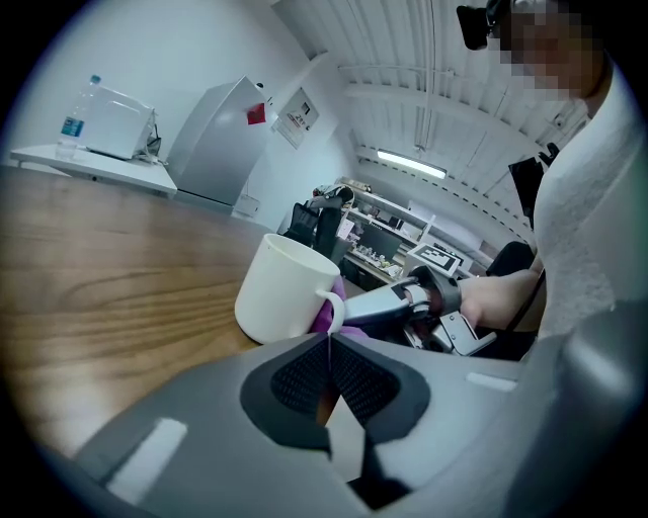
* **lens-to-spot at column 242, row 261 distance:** 27.1cm
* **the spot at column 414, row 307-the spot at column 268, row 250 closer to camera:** the spot at column 268, row 250
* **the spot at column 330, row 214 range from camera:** 132.1cm
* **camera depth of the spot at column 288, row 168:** 180.2cm
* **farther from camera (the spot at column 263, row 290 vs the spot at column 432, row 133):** the spot at column 432, row 133
